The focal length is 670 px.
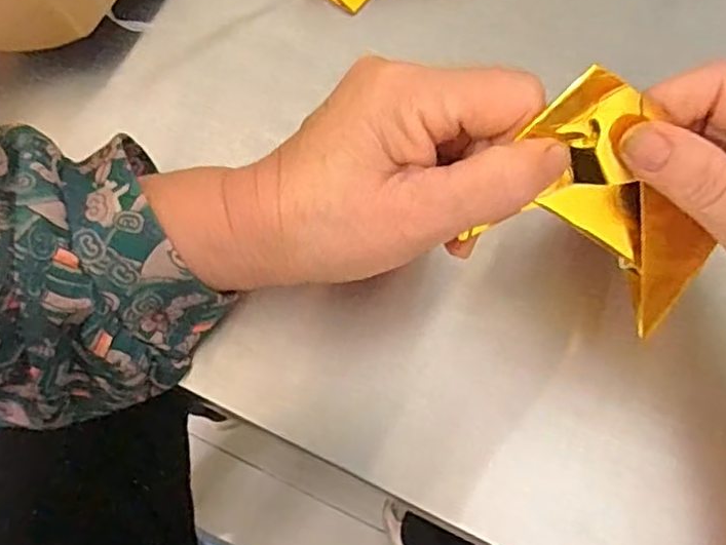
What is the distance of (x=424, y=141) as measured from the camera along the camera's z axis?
0.23 metres

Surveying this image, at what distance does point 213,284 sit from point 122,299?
3.3cm

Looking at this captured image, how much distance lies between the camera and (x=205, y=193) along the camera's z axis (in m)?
0.24

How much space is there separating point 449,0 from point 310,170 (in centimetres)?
18.2

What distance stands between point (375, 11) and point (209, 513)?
821mm

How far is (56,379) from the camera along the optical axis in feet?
0.84

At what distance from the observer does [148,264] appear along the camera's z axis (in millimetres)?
232

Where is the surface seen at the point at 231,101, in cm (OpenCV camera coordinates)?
(-6.8, -8.8, 33.4)

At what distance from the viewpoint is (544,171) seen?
234 millimetres

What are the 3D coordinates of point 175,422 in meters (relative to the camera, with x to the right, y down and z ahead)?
(-0.140, 0.111, 0.496)

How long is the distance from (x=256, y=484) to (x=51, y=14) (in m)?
0.81

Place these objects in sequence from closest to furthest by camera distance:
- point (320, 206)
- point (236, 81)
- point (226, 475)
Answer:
point (320, 206) → point (236, 81) → point (226, 475)

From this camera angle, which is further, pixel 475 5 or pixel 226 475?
pixel 226 475

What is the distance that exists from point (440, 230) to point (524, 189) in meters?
0.03

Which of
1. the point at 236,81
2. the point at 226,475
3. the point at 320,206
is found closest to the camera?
the point at 320,206

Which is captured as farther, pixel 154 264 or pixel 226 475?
pixel 226 475

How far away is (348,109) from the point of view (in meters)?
0.23

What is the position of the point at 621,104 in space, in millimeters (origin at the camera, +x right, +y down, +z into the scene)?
(87, -58, 237)

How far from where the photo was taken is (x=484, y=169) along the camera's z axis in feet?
0.73

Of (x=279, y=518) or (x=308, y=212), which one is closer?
(x=308, y=212)

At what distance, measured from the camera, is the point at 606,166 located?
25.3 centimetres

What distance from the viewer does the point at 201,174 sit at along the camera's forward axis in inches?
9.79

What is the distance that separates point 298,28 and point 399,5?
0.06m
